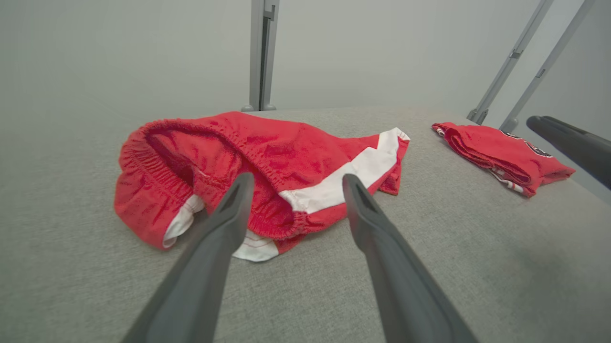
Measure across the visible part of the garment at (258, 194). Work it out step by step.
True size ≈ 13.1 cm
Opposite edges: (252, 260), (267, 119)
Size in pixels = √((267 − 252)² + (260 − 119)²) = 142 px
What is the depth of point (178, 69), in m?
0.56
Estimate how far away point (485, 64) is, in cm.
90.8
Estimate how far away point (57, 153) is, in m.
0.24
